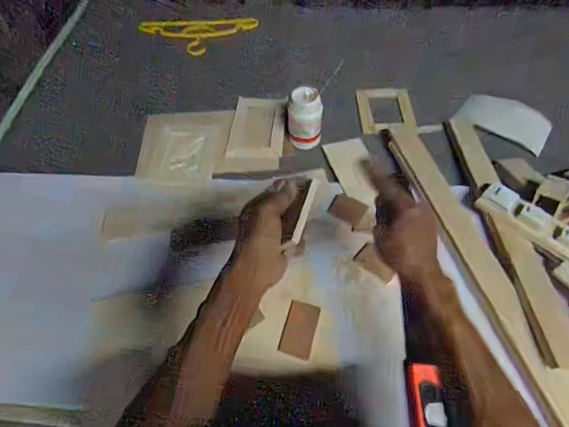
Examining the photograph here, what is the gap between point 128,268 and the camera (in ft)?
2.11

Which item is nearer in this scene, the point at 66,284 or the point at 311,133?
the point at 66,284

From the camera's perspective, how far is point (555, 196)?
0.62 metres

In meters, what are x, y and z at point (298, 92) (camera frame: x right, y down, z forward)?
(0.030, -0.269, 0.735)

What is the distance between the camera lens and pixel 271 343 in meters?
0.55

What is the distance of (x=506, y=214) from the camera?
0.62m

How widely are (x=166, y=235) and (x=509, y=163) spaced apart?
0.75 meters

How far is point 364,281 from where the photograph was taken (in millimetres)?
611

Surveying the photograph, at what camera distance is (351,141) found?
0.82m

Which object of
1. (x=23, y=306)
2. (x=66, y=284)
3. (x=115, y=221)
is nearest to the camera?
(x=23, y=306)

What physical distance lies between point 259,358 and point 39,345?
0.35 m

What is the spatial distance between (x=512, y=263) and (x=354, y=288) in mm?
280

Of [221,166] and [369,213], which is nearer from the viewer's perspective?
[369,213]

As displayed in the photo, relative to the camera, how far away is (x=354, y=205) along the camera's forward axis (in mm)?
686

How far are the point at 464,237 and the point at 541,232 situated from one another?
0.13 m

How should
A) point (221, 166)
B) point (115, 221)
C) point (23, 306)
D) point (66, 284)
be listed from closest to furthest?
point (23, 306) < point (66, 284) < point (115, 221) < point (221, 166)

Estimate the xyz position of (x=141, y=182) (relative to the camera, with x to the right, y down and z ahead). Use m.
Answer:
(-0.277, -0.059, 0.642)

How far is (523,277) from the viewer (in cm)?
58.4

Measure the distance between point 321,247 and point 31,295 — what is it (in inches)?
19.02

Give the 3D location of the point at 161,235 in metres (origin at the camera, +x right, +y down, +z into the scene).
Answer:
(-0.254, 0.044, 0.686)

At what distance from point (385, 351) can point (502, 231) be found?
0.32 metres

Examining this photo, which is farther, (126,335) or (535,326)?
(126,335)

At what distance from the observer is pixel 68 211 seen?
538 millimetres
